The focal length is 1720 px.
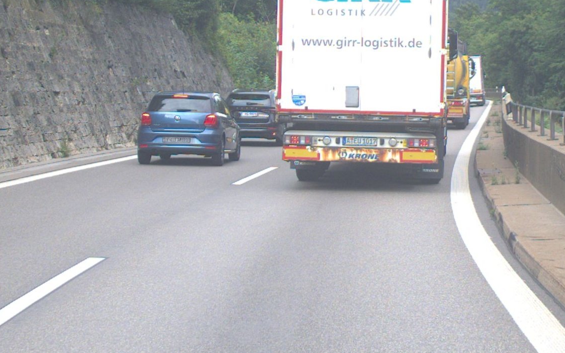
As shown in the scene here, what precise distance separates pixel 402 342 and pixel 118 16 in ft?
116

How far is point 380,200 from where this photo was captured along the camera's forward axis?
24.5 m

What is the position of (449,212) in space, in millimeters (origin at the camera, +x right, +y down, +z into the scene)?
(2187, 469, 22482)

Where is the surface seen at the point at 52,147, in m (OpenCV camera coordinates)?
(-4.57, -0.58, 34.21)

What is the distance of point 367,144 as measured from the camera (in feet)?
83.1

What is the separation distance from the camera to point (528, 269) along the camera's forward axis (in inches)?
599

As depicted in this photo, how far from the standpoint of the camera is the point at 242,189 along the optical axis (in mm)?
26317

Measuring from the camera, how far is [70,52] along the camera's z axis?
38282 mm

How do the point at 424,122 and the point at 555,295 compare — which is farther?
the point at 424,122

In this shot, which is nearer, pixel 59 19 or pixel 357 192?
pixel 357 192

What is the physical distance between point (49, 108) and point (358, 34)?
38.1 ft

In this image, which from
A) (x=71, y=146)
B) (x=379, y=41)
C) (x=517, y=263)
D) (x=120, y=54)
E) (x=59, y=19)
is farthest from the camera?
(x=120, y=54)

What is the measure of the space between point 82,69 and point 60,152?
4.98m

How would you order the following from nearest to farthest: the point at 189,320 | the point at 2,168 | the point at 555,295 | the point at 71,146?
the point at 189,320
the point at 555,295
the point at 2,168
the point at 71,146

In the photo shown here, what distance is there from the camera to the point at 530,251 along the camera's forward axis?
16170 millimetres

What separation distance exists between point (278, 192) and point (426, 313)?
13.8m

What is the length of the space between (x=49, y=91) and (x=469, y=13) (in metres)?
13.1

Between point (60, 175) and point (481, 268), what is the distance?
48.6 feet

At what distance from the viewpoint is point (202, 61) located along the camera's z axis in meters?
55.1

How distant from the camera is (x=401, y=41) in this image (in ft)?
81.4

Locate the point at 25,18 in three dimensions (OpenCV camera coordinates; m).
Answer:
(-5.35, -3.27, 35.72)

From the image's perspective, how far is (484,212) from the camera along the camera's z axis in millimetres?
22605
